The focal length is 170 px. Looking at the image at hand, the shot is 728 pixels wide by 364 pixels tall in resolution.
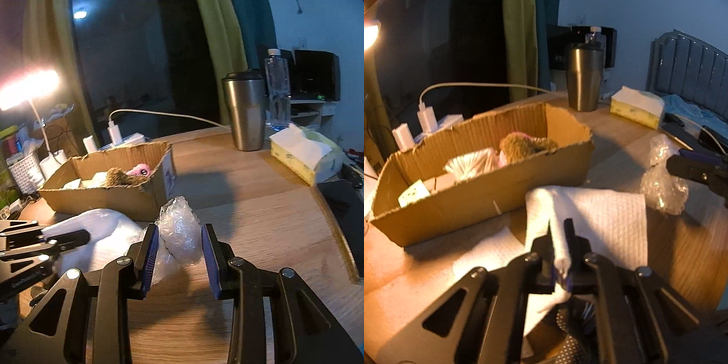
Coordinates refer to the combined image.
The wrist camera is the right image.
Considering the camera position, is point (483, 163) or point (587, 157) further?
point (483, 163)

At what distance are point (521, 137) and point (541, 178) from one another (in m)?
0.049

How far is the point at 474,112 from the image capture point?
78.4 cm

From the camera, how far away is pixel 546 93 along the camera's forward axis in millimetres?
504

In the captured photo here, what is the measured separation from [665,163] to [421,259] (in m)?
0.269

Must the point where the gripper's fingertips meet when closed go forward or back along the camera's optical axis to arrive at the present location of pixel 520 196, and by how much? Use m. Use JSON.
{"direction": "forward", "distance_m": 0.042}

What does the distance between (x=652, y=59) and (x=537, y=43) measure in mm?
1413

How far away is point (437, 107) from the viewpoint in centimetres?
59.7

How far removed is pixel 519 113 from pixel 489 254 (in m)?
0.192

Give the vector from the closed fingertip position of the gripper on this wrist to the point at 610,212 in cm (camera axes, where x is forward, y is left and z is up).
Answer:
(0.7, -4.5, 0.7)

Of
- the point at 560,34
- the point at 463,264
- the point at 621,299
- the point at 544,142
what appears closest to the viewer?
the point at 621,299

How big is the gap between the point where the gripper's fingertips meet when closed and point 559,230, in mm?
30

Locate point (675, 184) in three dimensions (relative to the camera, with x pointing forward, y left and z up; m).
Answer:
(0.118, -0.112, -0.003)

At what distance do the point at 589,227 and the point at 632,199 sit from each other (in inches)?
1.87

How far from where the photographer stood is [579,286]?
6.3 centimetres

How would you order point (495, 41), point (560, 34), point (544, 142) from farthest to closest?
point (560, 34), point (495, 41), point (544, 142)

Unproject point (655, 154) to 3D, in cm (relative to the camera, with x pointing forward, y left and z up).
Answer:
(13.3, -10.1, 2.6)

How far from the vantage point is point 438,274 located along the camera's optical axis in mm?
131

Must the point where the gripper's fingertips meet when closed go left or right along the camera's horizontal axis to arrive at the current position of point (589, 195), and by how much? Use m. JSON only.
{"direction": "right", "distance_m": 0.030}

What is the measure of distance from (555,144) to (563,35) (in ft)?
5.197

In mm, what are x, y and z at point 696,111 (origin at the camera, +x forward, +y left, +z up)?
(1071, -1449, 694)

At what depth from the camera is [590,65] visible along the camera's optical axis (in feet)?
0.950

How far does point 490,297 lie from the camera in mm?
63

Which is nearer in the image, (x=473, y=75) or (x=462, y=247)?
(x=462, y=247)

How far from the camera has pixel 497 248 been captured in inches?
5.95

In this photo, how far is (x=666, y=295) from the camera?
4.5cm
